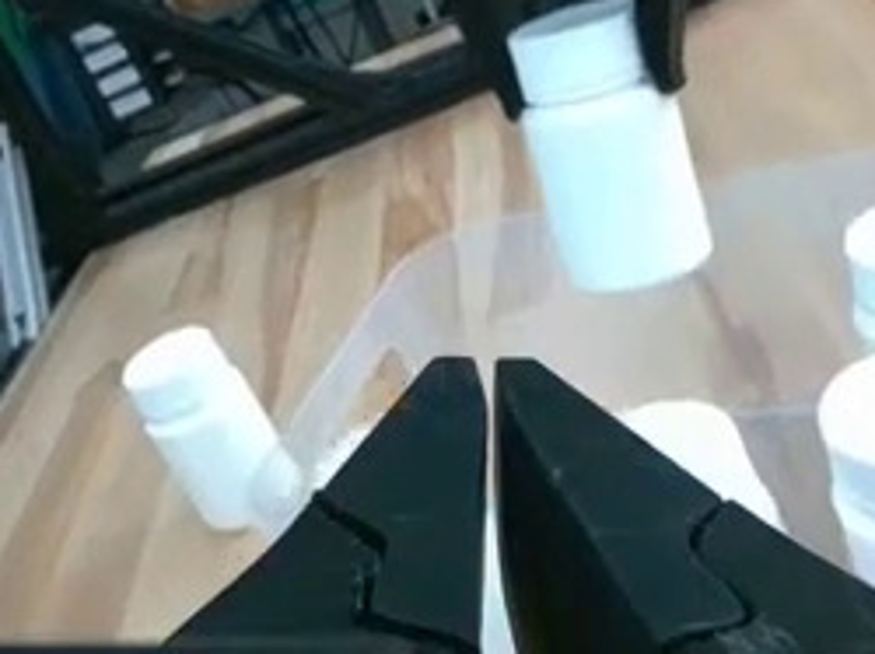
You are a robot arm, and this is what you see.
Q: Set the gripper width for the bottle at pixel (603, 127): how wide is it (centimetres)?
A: 4.0 cm, roughly.
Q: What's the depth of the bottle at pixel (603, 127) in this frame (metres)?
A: The bottle at pixel (603, 127) sits about 0.289 m away.
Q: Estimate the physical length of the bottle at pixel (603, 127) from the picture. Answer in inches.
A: close to 3.0 in
